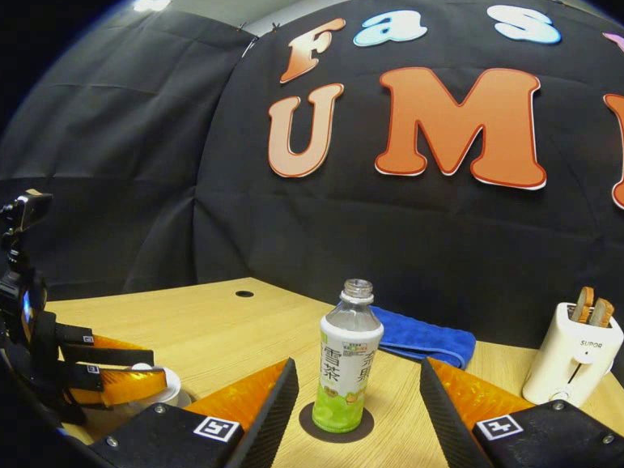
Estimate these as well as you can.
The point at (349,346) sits 198 mm from the camera.
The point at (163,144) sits 890 mm from the camera.
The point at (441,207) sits 478 mm from the camera.
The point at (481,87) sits 387 mm from the camera.
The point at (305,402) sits 289 mm from the camera.
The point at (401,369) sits 358 mm from the camera.
